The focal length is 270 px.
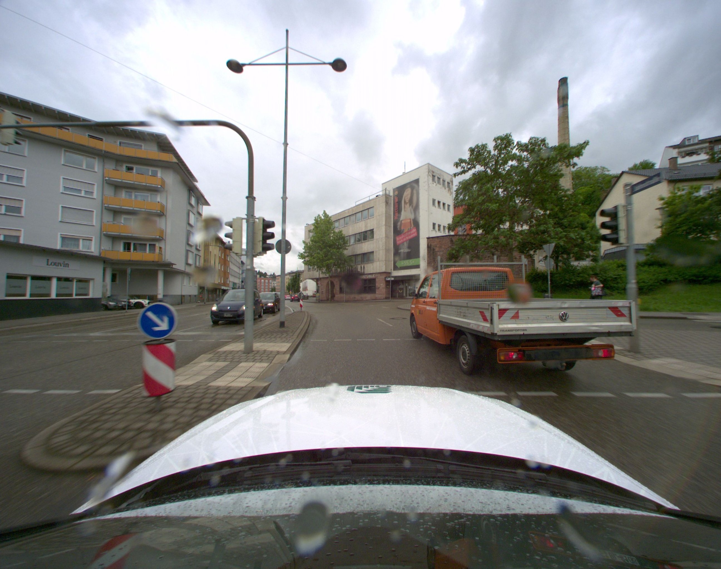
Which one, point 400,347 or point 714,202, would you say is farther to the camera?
point 714,202

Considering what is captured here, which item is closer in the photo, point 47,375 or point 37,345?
point 47,375

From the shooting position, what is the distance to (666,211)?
1935 cm

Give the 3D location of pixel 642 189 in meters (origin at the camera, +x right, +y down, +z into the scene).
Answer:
(5.49, -1.84, 5.35)

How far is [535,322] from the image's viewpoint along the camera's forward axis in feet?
10.5

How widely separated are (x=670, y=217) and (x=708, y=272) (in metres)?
5.00

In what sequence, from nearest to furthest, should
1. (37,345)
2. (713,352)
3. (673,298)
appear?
(713,352) → (37,345) → (673,298)

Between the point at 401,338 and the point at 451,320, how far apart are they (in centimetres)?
342

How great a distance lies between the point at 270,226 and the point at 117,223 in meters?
32.2

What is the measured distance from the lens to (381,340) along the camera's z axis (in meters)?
7.89

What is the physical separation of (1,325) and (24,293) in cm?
266

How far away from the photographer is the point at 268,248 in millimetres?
6257

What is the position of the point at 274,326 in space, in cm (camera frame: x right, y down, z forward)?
(-368, 175, 1090)

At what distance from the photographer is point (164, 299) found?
33.7 meters

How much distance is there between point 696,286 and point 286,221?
78.9ft

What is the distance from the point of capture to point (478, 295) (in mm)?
5449

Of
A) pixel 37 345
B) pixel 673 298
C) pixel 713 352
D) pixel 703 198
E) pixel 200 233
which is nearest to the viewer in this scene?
pixel 713 352

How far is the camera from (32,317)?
1604 cm

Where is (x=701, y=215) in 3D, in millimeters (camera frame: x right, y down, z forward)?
(21217, -4187, 17020)

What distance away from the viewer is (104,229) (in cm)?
2728

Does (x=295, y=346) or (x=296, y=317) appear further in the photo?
(x=296, y=317)

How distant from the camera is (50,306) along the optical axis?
17.1 meters

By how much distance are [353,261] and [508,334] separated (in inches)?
1493
